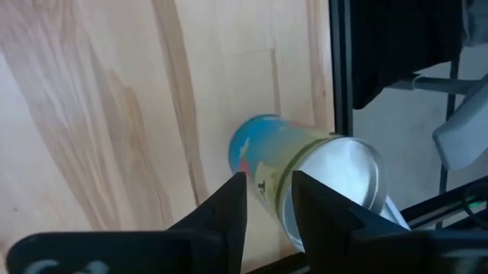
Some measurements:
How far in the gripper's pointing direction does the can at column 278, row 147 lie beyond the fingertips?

1.3 in

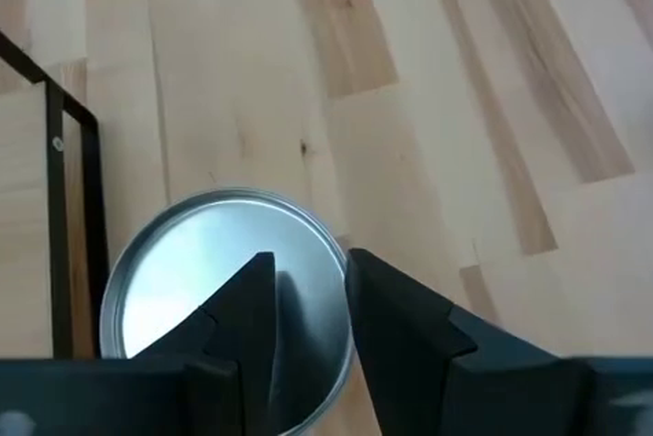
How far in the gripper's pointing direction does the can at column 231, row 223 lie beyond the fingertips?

0.7 in

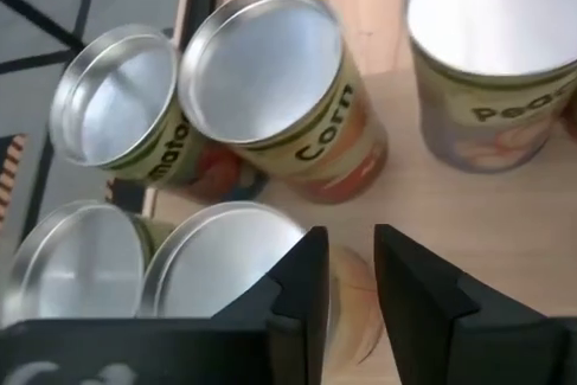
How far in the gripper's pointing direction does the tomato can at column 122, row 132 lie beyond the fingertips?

2.3 in

